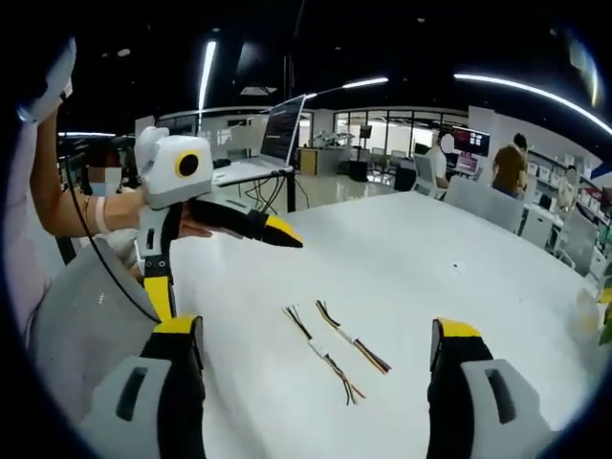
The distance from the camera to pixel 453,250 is 48 cm.
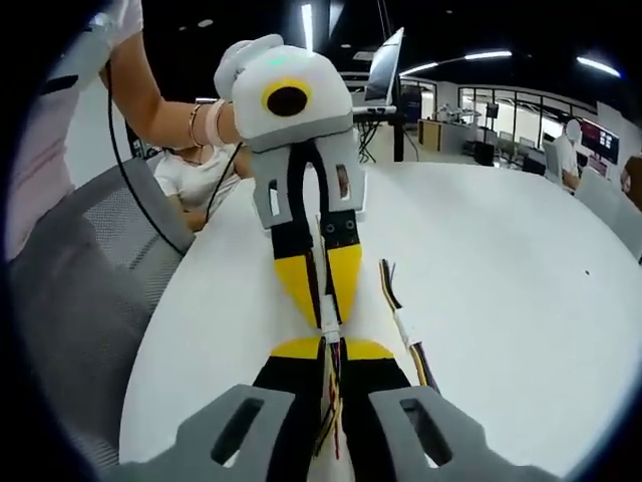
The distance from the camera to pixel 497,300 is 15 cm.
